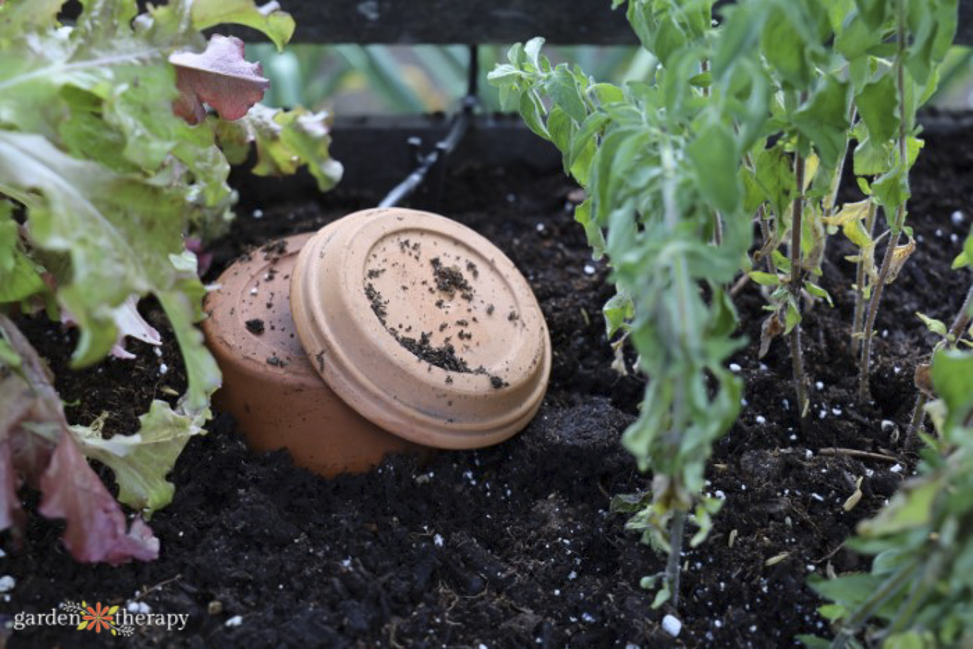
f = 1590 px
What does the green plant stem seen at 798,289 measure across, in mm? My estimate is 4mm.
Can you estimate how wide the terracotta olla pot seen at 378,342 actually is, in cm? 12.8cm, roughly.
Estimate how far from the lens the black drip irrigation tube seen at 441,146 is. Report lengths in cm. Around 102.9cm.
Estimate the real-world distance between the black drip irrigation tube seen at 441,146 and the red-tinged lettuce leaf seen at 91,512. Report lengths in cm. Roughly 41.0cm in a straight line.
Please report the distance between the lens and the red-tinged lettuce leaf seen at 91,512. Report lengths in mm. About 700mm from the camera.
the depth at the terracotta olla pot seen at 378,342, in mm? It's about 793mm away.
